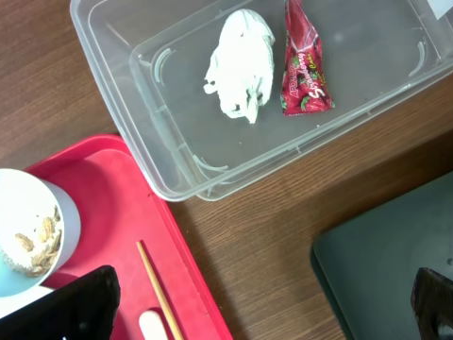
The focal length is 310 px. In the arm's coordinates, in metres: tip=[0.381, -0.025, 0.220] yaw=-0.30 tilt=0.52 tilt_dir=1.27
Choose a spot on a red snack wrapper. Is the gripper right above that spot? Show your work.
Red snack wrapper: pixel (304, 94)
Going straight down, the gripper lands at: (266, 221)
Gap right in the picture ≈ 0.038 m
Gap up in the picture ≈ 0.129 m
Picture right, in the arm's axes = (cos(yaw), sin(yaw)) = (cos(-0.30), sin(-0.30)) = (0.955, -0.296)
Picture up, in the arm's axes = (-sin(yaw), cos(yaw)) = (0.296, 0.955)
Move = gap right · picture right + gap up · picture up = 0.038 · (0.955, -0.296) + 0.129 · (0.296, 0.955) = (0.074, 0.112) m
Target = tip + move = (0.381, -0.025) + (0.074, 0.112) = (0.455, 0.087) m
Length of the move = √(0.074² + 0.112²) = 0.134 m
Lined up (within 0.02 m)? 0.134 ≥ 0.02, so no
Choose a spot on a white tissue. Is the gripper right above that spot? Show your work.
White tissue: pixel (242, 64)
Going straight down, the gripper lands at: (266, 221)
Gap right in the picture ≈ -0.025 m
Gap up in the picture ≈ 0.155 m
Picture right, in the arm's axes = (cos(yaw), sin(yaw)) = (cos(-0.30), sin(-0.30)) = (0.955, -0.296)
Picture up, in the arm's axes = (-sin(yaw), cos(yaw)) = (0.296, 0.955)
Move = gap right · picture right + gap up · picture up = -0.025 · (0.955, -0.296) + 0.155 · (0.296, 0.955) = (0.022, 0.155) m
Target = tip + move = (0.381, -0.025) + (0.022, 0.155) = (0.403, 0.130) m
Length of the move = √(0.022² + 0.155²) = 0.157 m
Lined up (within 0.02 m)? 0.157 ≥ 0.02, so no
